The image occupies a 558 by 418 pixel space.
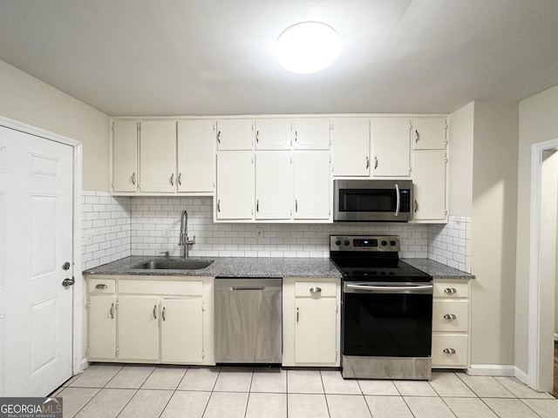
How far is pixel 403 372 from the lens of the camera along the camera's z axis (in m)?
2.26

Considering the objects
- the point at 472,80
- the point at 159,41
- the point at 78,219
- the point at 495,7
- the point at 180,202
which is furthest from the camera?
the point at 180,202

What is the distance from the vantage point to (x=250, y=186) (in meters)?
2.72

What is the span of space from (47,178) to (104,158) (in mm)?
685

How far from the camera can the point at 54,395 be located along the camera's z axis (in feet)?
6.78

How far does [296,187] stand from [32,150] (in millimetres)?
2145

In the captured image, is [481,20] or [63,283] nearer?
[481,20]

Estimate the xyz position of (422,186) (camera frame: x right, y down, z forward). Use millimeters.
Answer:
(1451, -225, 2658)

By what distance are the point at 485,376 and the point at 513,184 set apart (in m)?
1.73

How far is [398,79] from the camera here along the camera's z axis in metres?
1.93

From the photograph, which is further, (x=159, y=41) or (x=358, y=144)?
(x=358, y=144)

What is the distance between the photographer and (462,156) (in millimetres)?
2480

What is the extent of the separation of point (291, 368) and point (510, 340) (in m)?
1.98

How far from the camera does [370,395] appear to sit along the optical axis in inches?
82.2

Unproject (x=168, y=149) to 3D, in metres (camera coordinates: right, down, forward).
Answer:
(-1.16, -0.63, 2.76)

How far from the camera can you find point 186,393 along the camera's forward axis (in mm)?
2098

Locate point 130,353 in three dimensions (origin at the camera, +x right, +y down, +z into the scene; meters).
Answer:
(-1.36, 1.33, 2.41)

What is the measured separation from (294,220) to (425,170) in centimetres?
141

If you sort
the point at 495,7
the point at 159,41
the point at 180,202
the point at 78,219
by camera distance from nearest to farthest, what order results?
the point at 495,7, the point at 159,41, the point at 78,219, the point at 180,202

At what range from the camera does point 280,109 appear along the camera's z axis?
2553mm

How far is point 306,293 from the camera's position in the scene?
2.38 metres

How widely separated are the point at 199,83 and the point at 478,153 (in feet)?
8.10

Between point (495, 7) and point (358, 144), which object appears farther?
point (358, 144)
